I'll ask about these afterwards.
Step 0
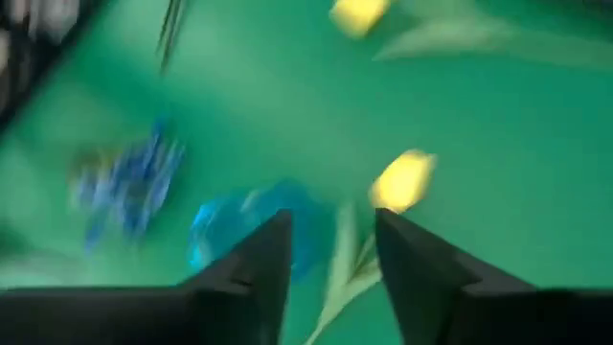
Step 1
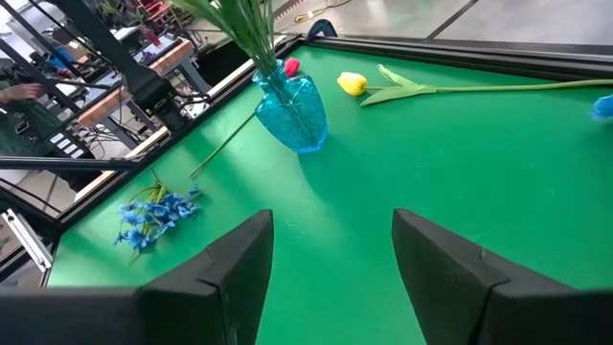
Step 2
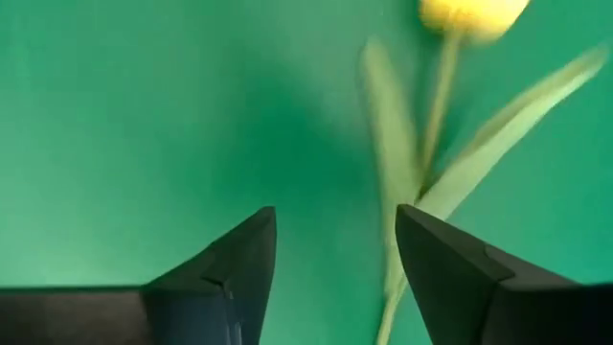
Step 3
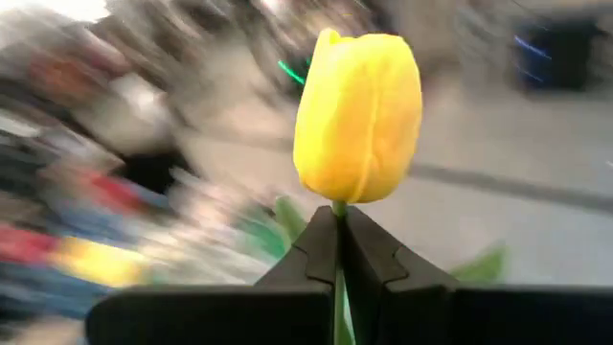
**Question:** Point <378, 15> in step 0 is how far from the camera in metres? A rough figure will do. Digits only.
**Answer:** 0.29

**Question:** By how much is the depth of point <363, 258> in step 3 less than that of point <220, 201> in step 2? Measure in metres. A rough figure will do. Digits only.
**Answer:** 0.06

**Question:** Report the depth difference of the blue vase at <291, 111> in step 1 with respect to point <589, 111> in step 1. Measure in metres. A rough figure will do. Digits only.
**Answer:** 0.11

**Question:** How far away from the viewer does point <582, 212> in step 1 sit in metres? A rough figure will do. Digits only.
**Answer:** 0.23

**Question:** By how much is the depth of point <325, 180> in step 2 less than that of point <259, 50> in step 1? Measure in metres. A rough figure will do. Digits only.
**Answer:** 0.22

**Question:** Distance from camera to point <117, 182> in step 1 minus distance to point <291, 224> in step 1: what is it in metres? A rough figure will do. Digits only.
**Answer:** 0.35

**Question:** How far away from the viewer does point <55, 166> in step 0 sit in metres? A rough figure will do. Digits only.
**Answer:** 0.39

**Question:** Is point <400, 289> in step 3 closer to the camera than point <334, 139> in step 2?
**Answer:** yes

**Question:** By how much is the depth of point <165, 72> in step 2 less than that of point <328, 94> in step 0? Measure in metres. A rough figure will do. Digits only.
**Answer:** 0.18

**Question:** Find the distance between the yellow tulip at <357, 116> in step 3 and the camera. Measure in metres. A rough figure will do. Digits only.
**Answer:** 0.09

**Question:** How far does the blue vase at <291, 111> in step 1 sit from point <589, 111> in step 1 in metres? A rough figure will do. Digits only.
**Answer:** 0.30

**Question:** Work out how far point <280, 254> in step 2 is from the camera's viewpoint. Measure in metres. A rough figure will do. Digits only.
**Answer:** 0.14

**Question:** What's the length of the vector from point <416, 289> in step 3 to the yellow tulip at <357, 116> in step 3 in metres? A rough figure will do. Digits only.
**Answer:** 0.05

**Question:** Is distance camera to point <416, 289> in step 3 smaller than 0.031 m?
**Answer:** no

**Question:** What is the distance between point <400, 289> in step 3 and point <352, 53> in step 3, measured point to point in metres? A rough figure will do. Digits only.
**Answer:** 0.06

